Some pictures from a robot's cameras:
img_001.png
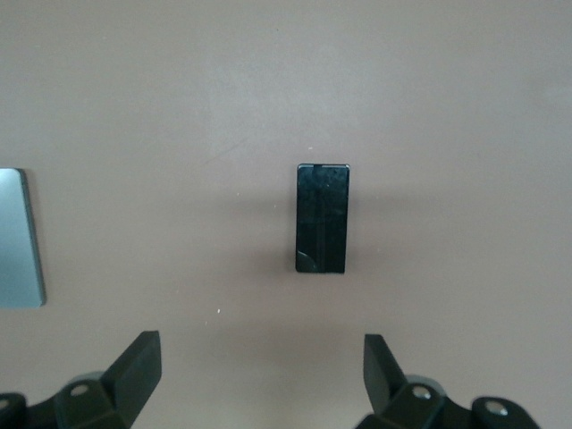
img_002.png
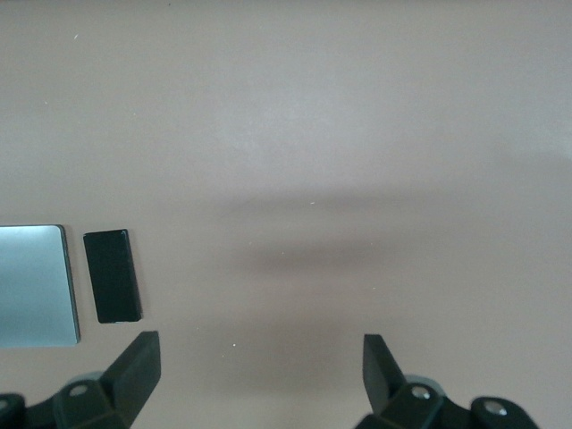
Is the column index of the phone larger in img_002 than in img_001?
no
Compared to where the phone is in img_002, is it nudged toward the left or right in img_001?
right
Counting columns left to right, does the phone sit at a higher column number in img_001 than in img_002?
yes
